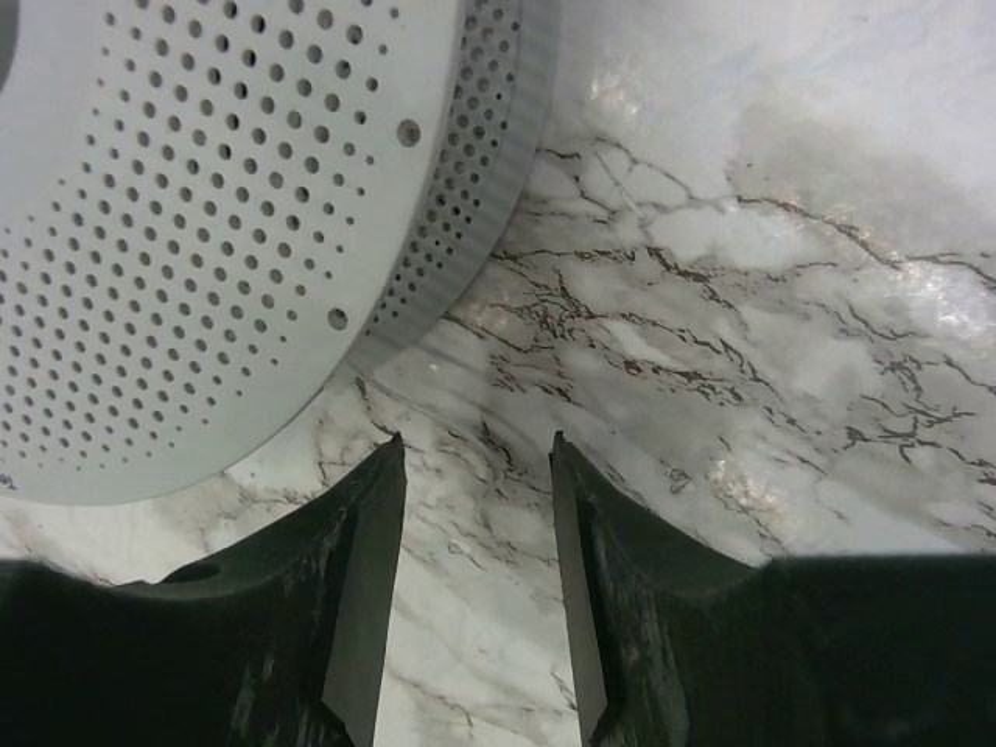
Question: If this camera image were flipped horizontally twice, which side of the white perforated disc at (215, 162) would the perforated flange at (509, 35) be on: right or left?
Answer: Right

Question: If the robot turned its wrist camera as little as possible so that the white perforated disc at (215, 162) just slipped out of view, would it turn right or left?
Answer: Right

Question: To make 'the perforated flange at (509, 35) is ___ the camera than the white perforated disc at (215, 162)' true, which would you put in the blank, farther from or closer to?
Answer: Farther from

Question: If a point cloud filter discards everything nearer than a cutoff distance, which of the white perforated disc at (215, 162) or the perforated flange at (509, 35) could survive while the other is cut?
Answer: The perforated flange

